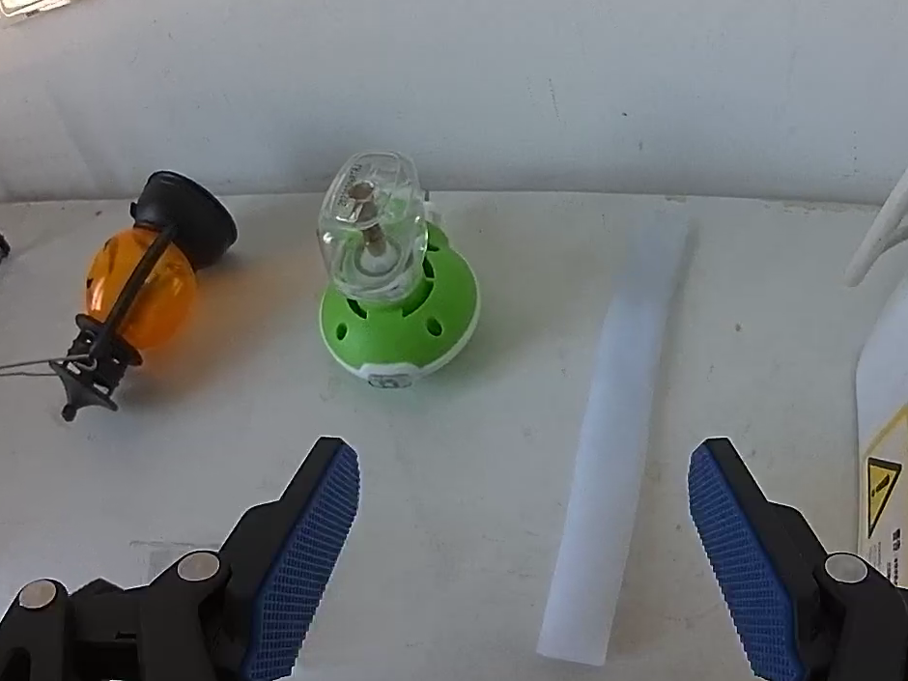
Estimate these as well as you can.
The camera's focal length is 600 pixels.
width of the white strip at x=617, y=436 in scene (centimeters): 2.6
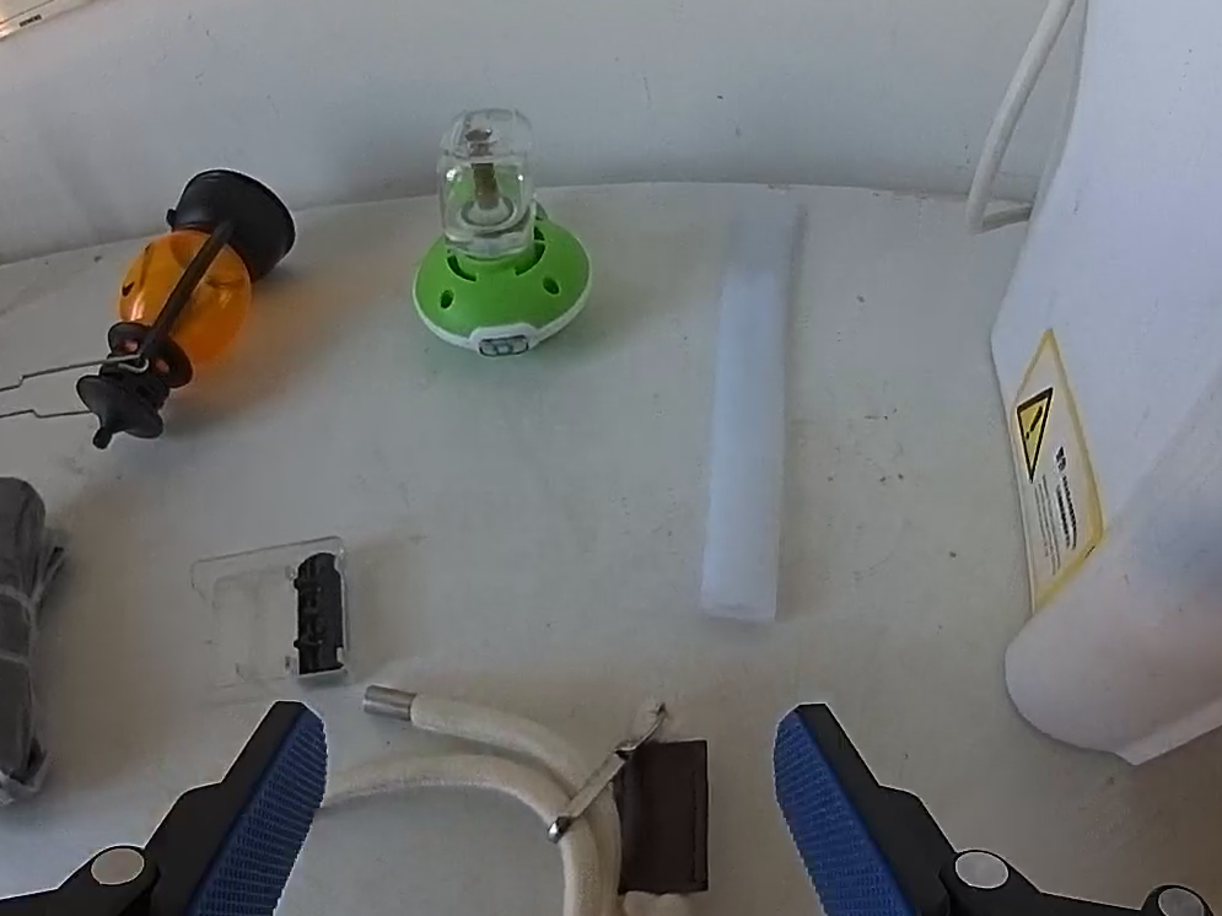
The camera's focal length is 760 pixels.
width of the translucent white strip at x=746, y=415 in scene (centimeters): 2.6
